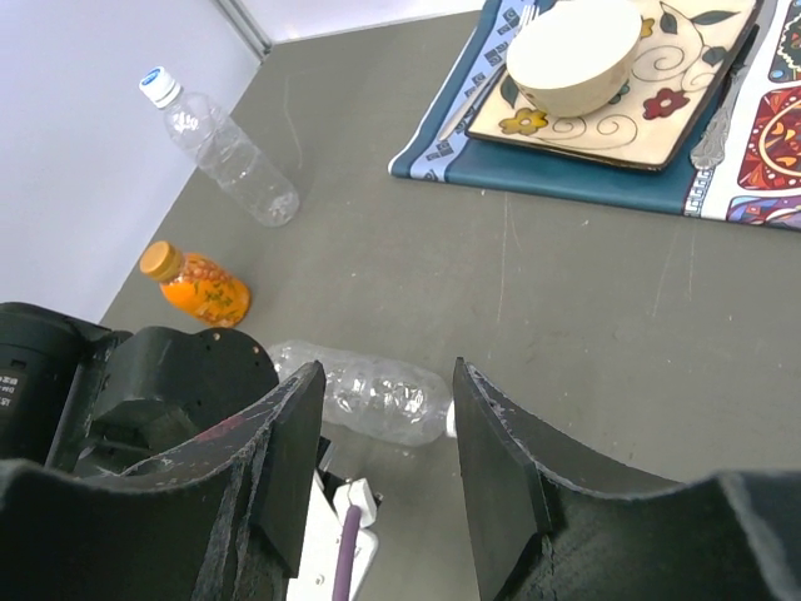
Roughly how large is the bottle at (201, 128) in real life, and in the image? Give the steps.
Real size ≈ 21.2 cm
Opposite edges: (148, 75), (290, 217)
Apparent size = √((290 − 148)² + (217 − 75)²) = 201 px
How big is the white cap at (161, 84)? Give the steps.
Real size ≈ 3.0 cm
Opposite edges: (148, 98), (170, 76)
Apparent size = √((170 − 148)² + (98 − 76)²) = 31 px
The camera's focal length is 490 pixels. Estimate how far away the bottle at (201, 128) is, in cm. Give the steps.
Depth = focal length × real size / apparent size = 490 × 21.2 / 201 = 51.7 cm
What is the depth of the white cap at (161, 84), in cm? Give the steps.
Depth = focal length × real size / apparent size = 490 × 3.0 / 31 = 47.4 cm
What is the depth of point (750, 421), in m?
0.32
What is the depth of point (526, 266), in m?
0.44
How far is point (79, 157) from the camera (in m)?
0.72
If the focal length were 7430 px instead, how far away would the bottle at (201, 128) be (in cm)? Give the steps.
Depth = focal length × real size / apparent size = 7430 × 21.2 / 201 = 783.7 cm
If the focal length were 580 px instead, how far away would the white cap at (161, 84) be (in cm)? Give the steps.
Depth = focal length × real size / apparent size = 580 × 3.0 / 31 = 56.1 cm
